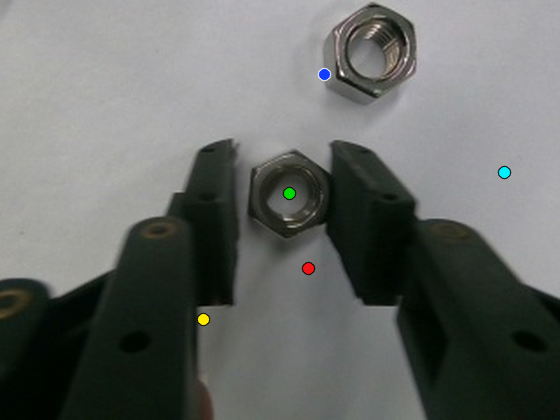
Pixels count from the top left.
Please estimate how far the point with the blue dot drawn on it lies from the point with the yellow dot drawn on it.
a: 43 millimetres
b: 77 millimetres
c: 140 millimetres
b

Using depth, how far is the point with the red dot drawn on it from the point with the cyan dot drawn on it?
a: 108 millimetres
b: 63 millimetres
b

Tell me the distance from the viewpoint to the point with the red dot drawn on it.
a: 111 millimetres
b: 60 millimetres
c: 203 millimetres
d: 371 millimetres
a

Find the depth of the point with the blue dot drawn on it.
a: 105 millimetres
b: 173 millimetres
a

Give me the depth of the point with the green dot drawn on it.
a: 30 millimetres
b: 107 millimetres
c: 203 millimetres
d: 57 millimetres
b

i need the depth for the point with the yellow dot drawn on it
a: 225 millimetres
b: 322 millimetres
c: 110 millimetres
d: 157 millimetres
c

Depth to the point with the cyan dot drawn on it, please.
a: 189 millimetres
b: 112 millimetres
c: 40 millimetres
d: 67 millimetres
b

